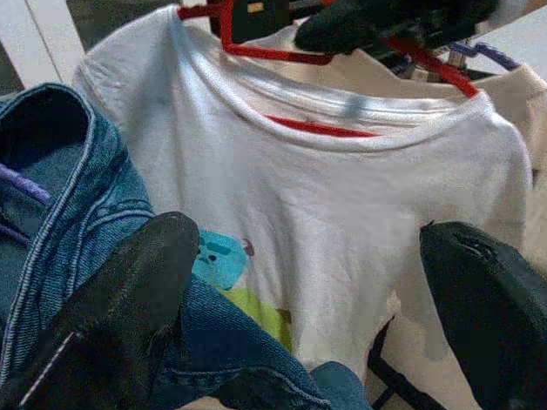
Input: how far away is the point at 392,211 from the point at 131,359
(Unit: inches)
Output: Best guess: 10.2 inches.
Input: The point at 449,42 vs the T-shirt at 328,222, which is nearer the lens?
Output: The point at 449,42 sits closer.
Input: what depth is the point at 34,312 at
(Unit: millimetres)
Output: That's 94 millimetres.
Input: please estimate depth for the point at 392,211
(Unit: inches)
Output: Looks like 11.5 inches.
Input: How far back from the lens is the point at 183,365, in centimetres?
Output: Approximately 11.0 centimetres.
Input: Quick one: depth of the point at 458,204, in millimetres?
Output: That's 262 millimetres.
